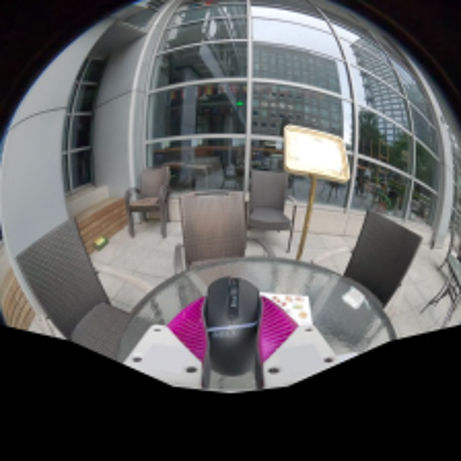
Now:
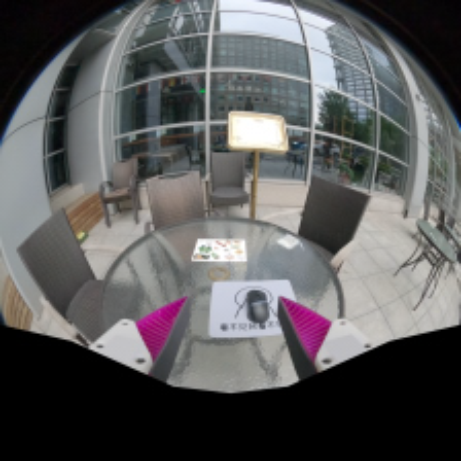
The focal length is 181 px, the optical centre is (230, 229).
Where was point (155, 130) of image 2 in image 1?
[190, 139]
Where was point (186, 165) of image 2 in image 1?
[220, 179]
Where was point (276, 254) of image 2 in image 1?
[341, 314]
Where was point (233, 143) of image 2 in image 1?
[290, 163]
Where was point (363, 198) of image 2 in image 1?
[415, 239]
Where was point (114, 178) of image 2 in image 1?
[142, 185]
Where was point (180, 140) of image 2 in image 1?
[214, 152]
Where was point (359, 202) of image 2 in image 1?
[411, 243]
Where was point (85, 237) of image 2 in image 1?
[105, 244]
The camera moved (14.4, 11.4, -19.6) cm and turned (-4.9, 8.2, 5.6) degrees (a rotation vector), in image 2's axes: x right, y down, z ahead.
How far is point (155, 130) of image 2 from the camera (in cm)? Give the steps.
Match in image 1: (190, 139)
Lens distortion: too large to triangulate
Depth by eye ≈ 258.4 cm
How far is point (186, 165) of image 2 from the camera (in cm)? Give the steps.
Match in image 1: (220, 179)
Lens distortion: too large to triangulate
Depth by eye ≈ 292.3 cm
